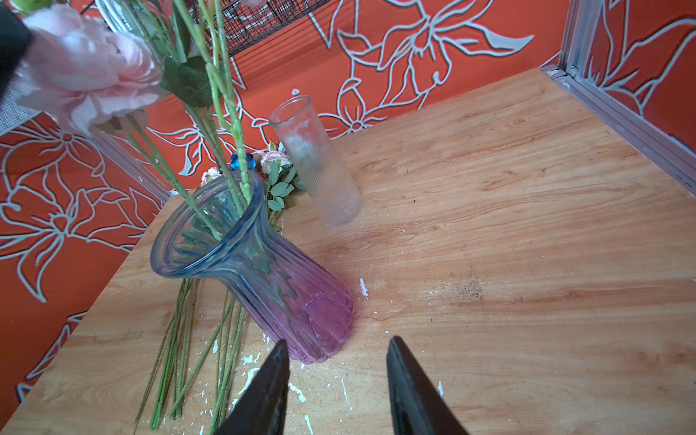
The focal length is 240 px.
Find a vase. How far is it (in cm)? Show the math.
Pixel: (293, 298)
Edge pixels: (179, 207), (352, 313)
Apparent size = √((352 - 179)² + (313 - 207)²) = 203 px
Actual size ≈ 22.0 cm
Depth = focal length × actual size / apparent size = 240 × 22.0 / 203 = 26.0 cm
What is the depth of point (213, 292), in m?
0.47
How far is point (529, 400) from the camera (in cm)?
21.5
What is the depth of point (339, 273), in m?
0.38
